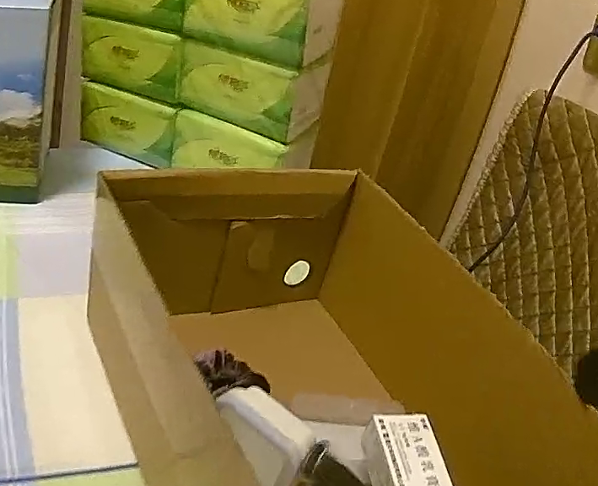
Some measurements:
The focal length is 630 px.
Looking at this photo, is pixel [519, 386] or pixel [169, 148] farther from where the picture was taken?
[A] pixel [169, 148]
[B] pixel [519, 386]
A
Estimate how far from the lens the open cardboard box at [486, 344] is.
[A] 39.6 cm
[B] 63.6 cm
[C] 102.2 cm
A
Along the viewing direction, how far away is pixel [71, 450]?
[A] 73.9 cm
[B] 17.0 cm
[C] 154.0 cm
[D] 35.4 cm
D
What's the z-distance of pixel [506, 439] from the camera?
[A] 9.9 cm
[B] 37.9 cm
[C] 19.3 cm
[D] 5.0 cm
B
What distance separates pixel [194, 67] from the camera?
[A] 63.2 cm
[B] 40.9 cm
A
